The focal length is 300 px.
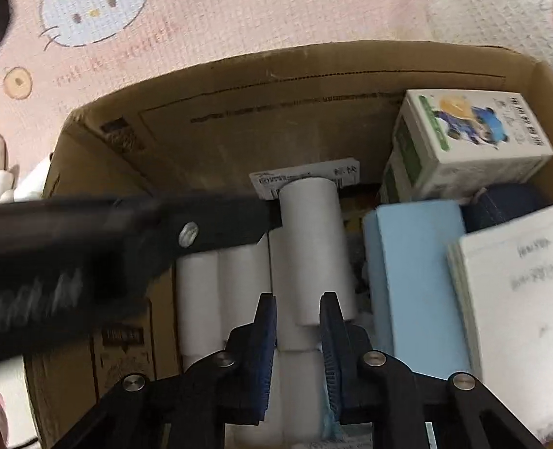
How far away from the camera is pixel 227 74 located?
0.138 meters

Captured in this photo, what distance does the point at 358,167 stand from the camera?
22.3 cm

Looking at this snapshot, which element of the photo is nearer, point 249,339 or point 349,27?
point 249,339

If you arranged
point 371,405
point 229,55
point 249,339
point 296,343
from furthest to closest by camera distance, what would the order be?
point 229,55
point 296,343
point 249,339
point 371,405

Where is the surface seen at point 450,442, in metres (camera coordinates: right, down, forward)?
(0.041, 0.053, 0.048)

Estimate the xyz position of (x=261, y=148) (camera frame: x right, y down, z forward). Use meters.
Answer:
(-0.010, -0.050, 0.195)

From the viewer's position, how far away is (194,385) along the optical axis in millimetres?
64

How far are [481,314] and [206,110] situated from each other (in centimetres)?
18.8

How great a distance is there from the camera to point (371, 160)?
0.710 ft

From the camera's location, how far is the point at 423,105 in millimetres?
146

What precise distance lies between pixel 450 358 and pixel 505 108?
162 millimetres

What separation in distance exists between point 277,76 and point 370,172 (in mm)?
121

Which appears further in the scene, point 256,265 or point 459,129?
point 256,265

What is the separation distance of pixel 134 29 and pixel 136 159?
27.0 centimetres

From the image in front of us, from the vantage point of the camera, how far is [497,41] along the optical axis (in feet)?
0.603

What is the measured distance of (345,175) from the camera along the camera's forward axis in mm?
231

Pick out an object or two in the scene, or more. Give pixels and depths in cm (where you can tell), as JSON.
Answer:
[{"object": "stiff pale-blue box", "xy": [419, 274]}, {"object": "printed carton", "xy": [472, 139], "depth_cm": 13.8}, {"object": "white booklet", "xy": [521, 313]}]

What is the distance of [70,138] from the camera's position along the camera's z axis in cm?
13.4
